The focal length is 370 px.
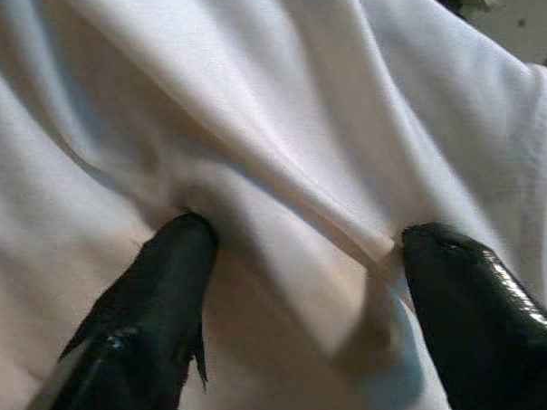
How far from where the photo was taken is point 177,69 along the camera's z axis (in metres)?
0.083

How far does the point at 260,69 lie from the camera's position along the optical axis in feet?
0.308

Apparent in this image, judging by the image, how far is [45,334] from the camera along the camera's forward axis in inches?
3.83

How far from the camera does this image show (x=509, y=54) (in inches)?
3.77

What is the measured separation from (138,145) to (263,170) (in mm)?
33

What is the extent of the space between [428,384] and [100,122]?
0.349 feet

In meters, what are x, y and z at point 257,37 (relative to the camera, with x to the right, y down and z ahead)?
(-0.004, -0.042, 0.093)

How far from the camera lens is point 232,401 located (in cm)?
9.8

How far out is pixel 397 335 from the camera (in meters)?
0.096

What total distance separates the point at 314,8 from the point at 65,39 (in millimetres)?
60

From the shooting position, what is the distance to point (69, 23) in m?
0.083

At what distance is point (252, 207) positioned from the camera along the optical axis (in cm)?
9.0

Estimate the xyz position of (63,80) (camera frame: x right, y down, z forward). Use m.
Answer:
(-0.050, -0.030, 0.088)

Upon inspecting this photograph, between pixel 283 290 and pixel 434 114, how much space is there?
6.1cm

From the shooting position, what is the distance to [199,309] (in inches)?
3.17

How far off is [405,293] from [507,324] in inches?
1.49

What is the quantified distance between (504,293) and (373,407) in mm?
49

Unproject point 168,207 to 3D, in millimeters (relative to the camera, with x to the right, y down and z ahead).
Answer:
(-27, 1, 96)
